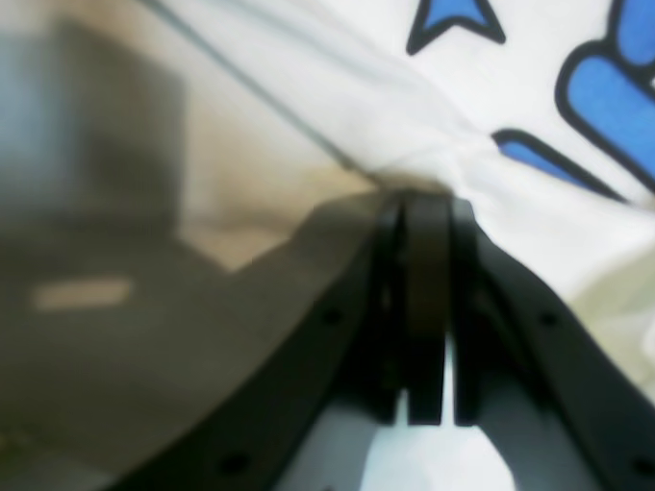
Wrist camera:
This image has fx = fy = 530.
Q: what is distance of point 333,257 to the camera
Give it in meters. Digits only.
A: 0.116
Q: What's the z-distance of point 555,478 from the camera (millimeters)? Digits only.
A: 63
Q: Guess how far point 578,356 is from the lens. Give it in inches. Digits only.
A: 2.7
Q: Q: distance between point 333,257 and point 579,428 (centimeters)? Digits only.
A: 6.8
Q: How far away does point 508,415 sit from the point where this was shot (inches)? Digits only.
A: 3.1
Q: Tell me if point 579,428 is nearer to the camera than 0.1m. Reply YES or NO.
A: YES
